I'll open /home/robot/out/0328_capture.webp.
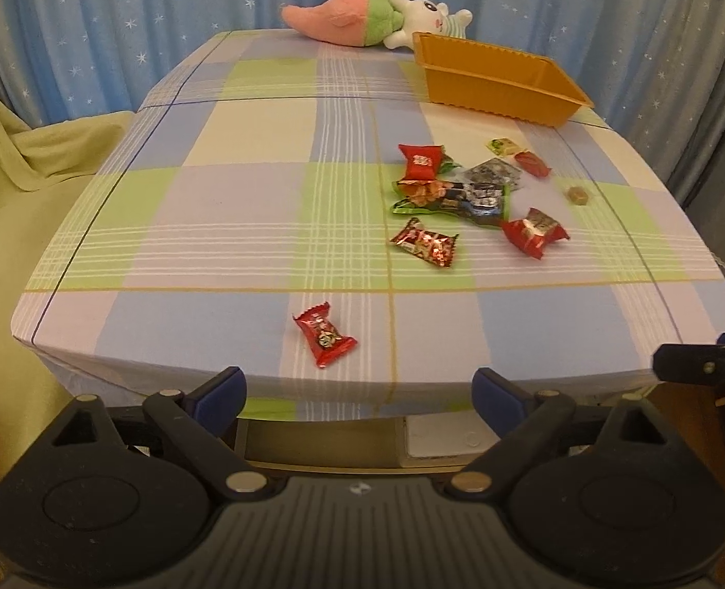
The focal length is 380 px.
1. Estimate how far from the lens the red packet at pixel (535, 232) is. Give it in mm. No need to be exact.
About 317 mm
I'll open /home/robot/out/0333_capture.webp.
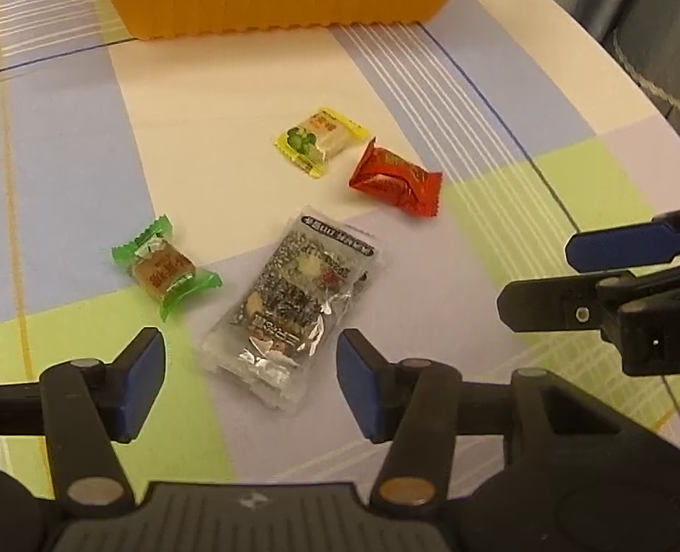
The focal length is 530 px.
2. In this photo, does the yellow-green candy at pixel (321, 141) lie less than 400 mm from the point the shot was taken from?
Yes
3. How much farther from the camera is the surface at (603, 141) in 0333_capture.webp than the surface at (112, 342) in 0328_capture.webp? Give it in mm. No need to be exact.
86 mm
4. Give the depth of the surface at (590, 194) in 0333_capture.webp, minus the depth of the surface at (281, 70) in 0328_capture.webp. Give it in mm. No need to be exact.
-255 mm
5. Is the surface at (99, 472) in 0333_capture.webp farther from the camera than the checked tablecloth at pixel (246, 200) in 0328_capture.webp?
No
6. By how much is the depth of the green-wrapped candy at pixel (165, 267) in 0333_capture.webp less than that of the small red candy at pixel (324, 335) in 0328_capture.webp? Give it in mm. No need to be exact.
38 mm
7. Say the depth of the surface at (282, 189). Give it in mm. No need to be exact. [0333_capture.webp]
About 266 mm
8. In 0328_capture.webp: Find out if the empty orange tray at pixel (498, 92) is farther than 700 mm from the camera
No
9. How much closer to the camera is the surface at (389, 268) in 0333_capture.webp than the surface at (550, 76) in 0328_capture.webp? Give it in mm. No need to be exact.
298 mm
